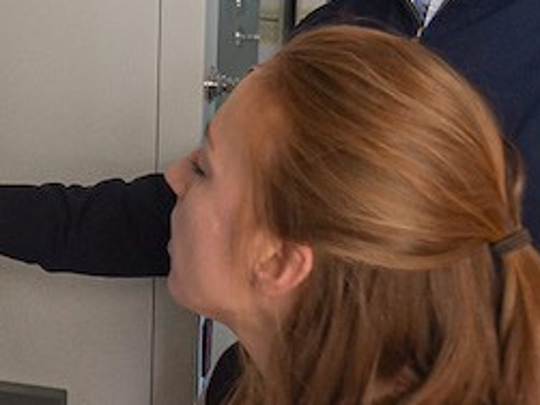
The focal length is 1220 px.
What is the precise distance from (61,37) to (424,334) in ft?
2.32

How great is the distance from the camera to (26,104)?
1.49 meters

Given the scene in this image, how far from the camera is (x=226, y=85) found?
1481mm

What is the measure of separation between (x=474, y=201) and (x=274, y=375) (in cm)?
22

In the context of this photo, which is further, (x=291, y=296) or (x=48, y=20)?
(x=48, y=20)

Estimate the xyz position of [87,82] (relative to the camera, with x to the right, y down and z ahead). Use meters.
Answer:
(-0.22, -0.15, 1.47)

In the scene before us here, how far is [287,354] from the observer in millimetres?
989

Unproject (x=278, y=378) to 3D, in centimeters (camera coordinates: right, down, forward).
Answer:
(1, 14, 99)

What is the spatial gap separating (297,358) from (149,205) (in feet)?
1.58

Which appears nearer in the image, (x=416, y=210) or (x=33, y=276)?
(x=416, y=210)

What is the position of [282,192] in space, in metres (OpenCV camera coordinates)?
(0.01, -0.01, 0.95)

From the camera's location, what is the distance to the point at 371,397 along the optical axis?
3.06ft

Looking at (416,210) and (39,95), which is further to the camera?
(39,95)

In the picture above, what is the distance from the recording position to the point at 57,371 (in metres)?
1.55

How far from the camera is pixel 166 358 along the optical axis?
5.01 feet

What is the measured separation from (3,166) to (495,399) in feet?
2.59

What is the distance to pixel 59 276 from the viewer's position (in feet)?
5.02

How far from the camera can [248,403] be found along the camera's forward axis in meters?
1.08

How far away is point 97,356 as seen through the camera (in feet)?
5.04

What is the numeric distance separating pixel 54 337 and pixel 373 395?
2.31 feet

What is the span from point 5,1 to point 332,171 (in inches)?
27.5
